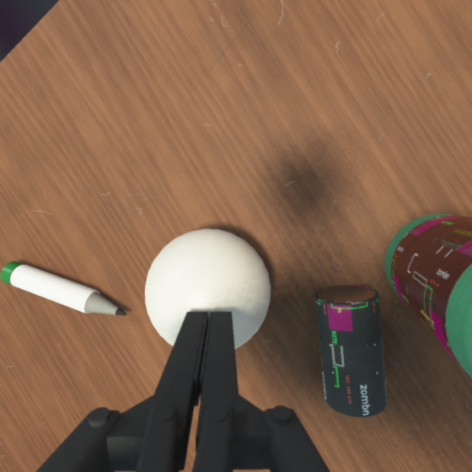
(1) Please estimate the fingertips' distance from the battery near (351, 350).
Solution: 3.0 inches
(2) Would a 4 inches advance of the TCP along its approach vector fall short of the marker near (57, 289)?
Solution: no
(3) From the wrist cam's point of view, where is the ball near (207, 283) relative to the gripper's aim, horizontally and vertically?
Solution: left: 0.0 inches; up: 0.6 inches
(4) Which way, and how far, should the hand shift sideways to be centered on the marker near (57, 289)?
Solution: left: 4.3 inches
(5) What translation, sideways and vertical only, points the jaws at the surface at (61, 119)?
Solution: left: 4.2 inches; up: 3.8 inches
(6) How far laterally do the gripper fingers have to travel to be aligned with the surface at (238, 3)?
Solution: right: 0.5 inches
